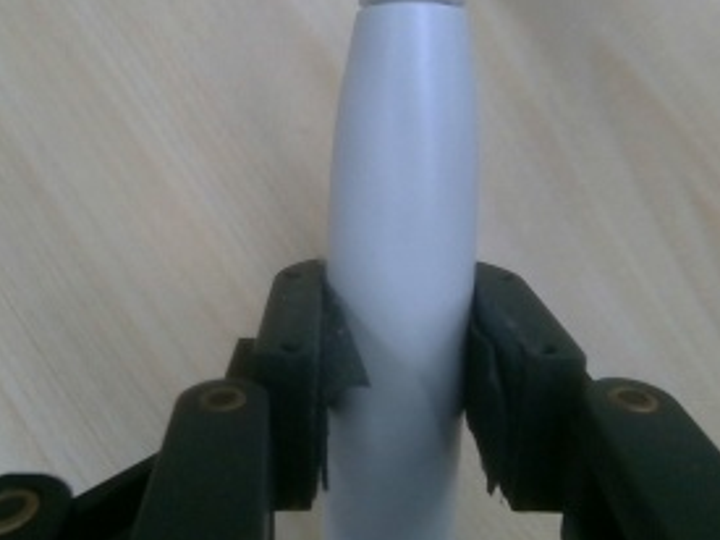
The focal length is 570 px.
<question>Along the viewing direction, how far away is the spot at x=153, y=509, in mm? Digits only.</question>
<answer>51</answer>
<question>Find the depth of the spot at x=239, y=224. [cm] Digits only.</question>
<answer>15.0</answer>
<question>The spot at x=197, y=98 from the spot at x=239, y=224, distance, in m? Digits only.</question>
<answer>0.035</answer>
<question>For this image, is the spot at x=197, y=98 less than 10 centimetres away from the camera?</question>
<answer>no</answer>
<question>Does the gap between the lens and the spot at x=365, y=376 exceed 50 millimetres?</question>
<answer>yes</answer>
